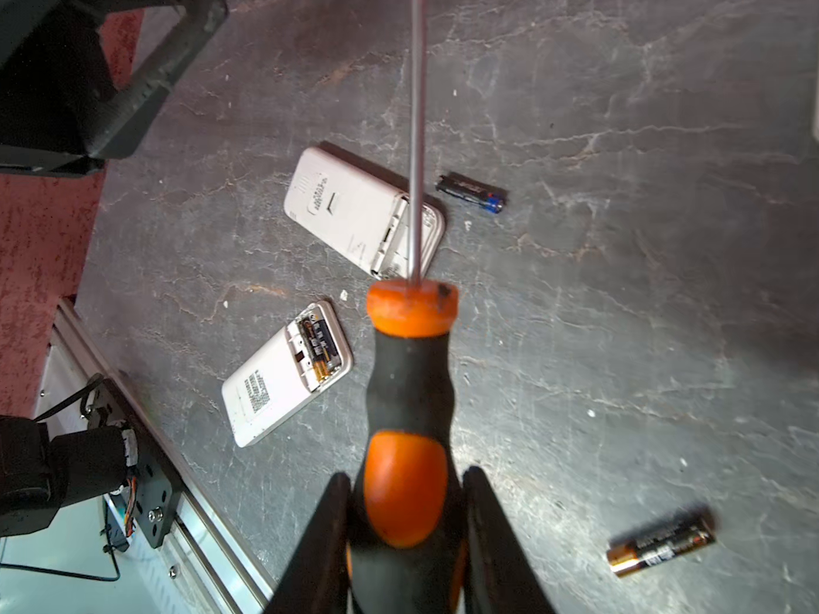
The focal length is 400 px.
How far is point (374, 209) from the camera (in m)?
0.254
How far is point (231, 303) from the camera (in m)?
0.359
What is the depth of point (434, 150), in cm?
25.2
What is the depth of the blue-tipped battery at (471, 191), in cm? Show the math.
Physical size ≈ 4.1 cm
Edges: (440, 178), (504, 205)
Size in pixels = sqrt((504 - 440)^2 + (205 - 178)^2) = 69 px
Distance = focal length * physical size / size in pixels = 400 * 4.1 / 69 = 23.8 cm
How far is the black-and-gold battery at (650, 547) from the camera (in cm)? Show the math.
Physical size ≈ 4.4 cm
Edges: (608, 564), (709, 525)
Size in pixels = sqrt((709 - 608)^2 + (564 - 525)^2) = 108 px
Distance = focal length * physical size / size in pixels = 400 * 4.4 / 108 = 16.3 cm
